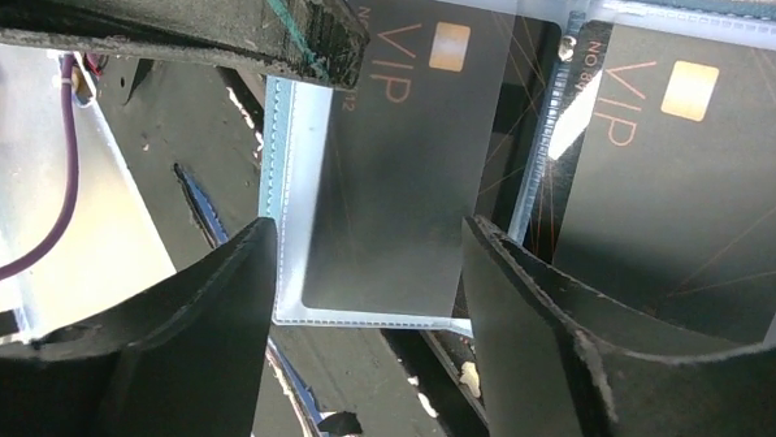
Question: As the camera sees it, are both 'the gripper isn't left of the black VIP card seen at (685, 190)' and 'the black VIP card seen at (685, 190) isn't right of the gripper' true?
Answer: no

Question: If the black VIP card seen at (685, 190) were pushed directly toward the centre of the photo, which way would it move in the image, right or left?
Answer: left

